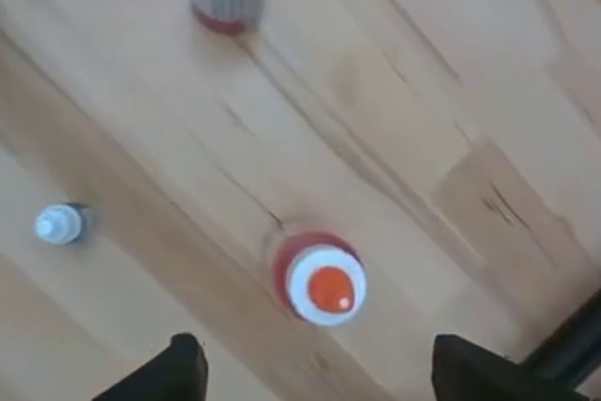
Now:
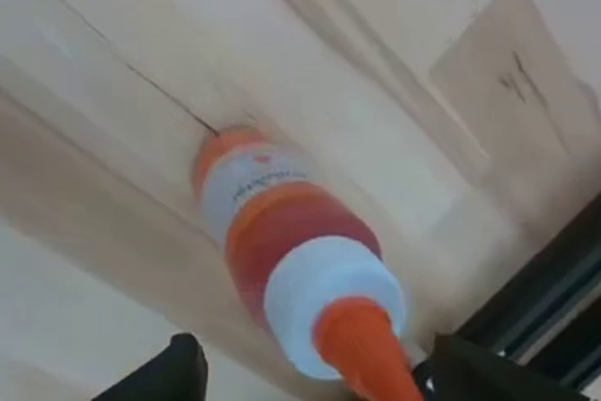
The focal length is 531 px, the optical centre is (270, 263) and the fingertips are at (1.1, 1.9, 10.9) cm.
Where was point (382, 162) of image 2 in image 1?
[400, 255]
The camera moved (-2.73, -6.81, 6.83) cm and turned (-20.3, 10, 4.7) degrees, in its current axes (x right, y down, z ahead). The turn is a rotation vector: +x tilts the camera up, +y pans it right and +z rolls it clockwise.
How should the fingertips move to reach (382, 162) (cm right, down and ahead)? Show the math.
Same point in image 1: (400, 255)
Lens distortion: small
Without the rotation = (400, 255) rotated by (20.3, -10, -4.7) degrees = (301, 53)
Shift in y = 53 - 162 = -109 px
Pixels from centre = 53 - 263 = -210 px
Depth = (focal length · move down - pixels from centre · move ahead) / shift = (531 · (-6.81) - (-210) · 6.83) / (-109) = (-3616.11 - (-1434.3)) / (-109) = -2181.81 / (-109) = 20.0 cm
Right of the camera = (x - centre x) · depth / focal length = (382 - 270) · 20.0 / 531 = 4.2 cm
Down from the camera = (y - centre y) · depth / focal length = (162 - 263) · 20.0 / 531 = -3.8 cm
Offset = (right, down, depth) - fingertips = (4.2, -3.8, 20.0) - (1.1, 1.9, 10.9) = (3.1, -5.7, 9.1) cm
Between the fingers? no
